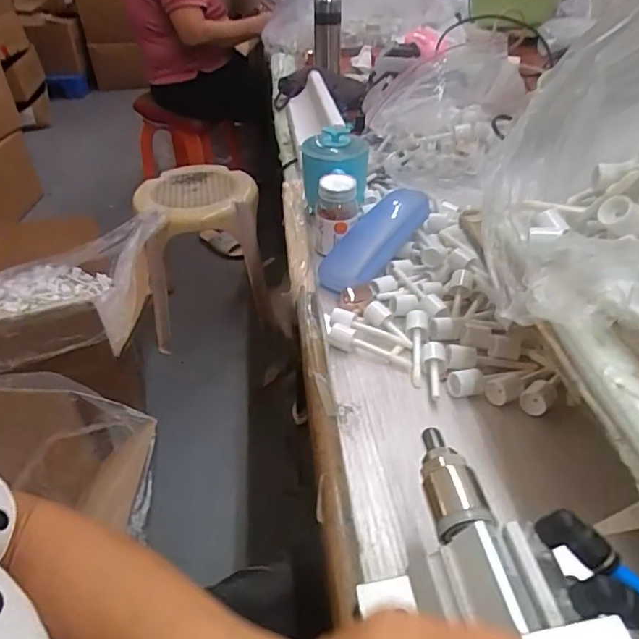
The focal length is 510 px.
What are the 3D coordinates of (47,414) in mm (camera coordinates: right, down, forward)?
(-413, 144, 769)

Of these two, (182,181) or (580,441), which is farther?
(182,181)

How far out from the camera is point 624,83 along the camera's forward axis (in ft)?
1.19

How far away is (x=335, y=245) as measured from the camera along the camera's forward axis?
562 mm

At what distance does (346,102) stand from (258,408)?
777 mm

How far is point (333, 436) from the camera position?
0.38 meters

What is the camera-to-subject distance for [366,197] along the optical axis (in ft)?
2.23

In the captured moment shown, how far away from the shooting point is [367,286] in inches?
19.75

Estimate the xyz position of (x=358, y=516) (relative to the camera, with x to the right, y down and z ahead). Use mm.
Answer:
(25, 129, 341)

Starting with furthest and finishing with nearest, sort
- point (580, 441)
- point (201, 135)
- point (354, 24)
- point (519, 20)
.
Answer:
point (201, 135), point (354, 24), point (519, 20), point (580, 441)

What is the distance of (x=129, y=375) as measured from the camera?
107.7cm

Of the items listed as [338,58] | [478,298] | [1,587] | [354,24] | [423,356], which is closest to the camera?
[1,587]

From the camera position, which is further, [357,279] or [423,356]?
[357,279]

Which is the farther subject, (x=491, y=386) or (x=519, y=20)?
(x=519, y=20)

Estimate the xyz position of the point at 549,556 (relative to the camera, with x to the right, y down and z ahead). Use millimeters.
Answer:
(100, 104, 231)

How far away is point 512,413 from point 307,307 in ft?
0.67

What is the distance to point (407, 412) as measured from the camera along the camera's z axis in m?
0.41

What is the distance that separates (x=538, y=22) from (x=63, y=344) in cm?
148.0

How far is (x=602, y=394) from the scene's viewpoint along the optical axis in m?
0.27

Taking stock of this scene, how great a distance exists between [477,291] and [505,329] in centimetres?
6.0

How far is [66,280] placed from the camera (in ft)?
3.97

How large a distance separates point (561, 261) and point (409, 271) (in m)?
0.23

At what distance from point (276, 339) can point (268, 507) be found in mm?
517
